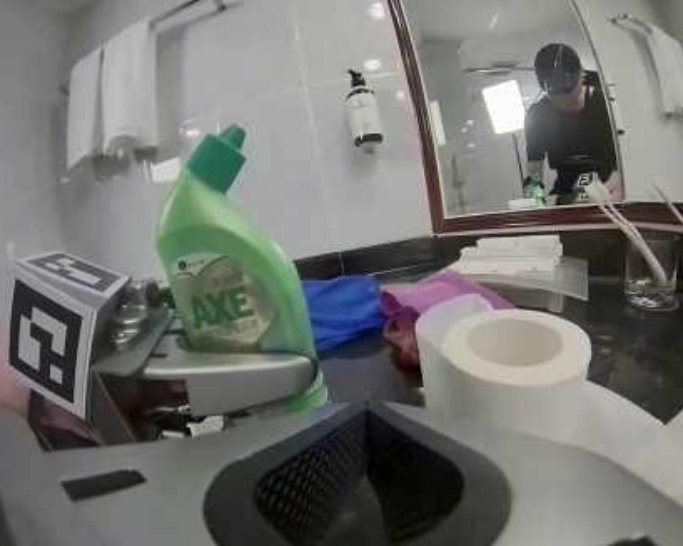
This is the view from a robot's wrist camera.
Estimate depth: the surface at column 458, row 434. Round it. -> 7 cm
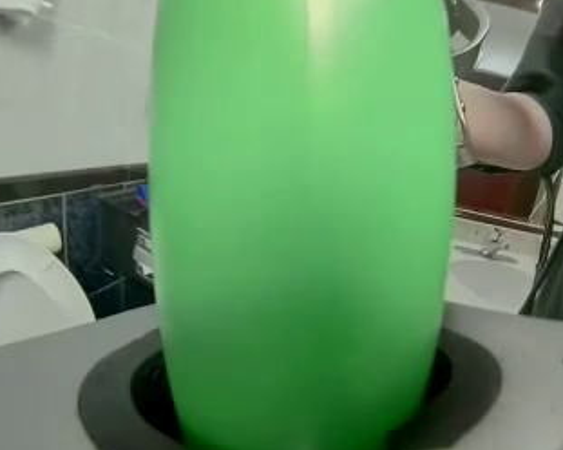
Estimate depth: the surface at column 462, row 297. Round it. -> 68 cm
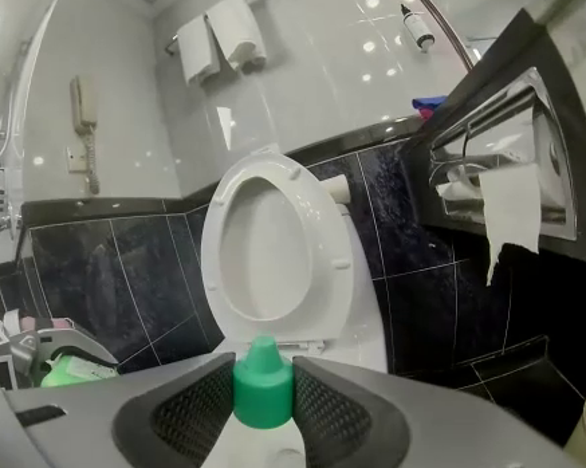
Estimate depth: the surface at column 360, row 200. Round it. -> 62 cm
